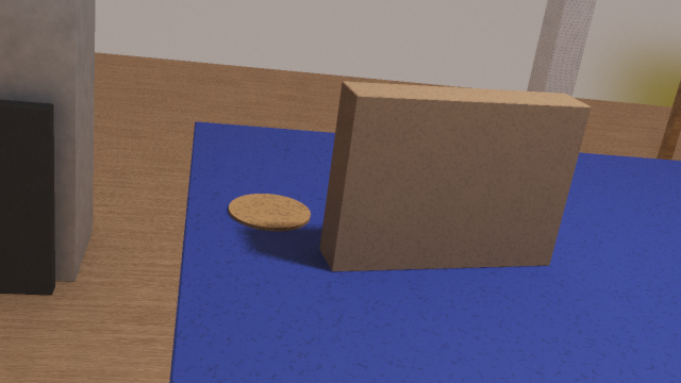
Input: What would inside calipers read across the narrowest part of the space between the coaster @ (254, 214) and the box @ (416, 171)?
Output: around 0.047 metres
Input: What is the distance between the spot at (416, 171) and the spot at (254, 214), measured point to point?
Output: around 0.193 metres
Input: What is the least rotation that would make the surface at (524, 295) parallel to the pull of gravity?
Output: around 90 deg
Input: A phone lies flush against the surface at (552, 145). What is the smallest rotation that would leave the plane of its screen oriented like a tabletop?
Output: around 90 deg
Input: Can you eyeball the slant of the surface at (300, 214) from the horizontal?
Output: around 0 deg
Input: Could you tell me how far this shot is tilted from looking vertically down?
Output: around 68 deg
